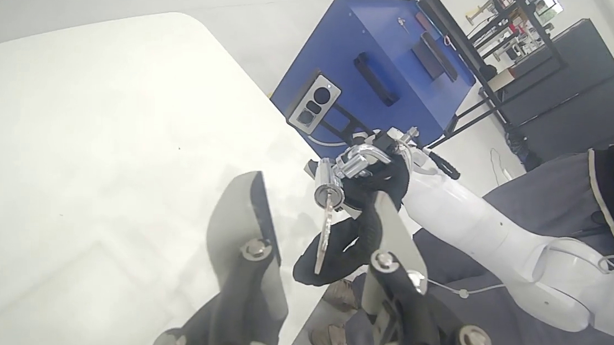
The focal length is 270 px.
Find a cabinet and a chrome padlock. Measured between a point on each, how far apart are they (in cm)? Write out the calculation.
Cabinet: pixel (368, 65), depth ≈ 63.2 cm
Chrome padlock: pixel (326, 178), depth ≈ 16.6 cm
Difference in the image plane ≈ 31.8 cm
Depth difference = 63.2 - 16.6 = 46.6 cm
Straight-line distance = √(difference in the image plane² + depth difference²) = √(31.8² + 46.6²) = 56.4 cm
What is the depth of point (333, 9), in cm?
60.9
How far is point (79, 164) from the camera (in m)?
0.328
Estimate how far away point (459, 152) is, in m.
2.955
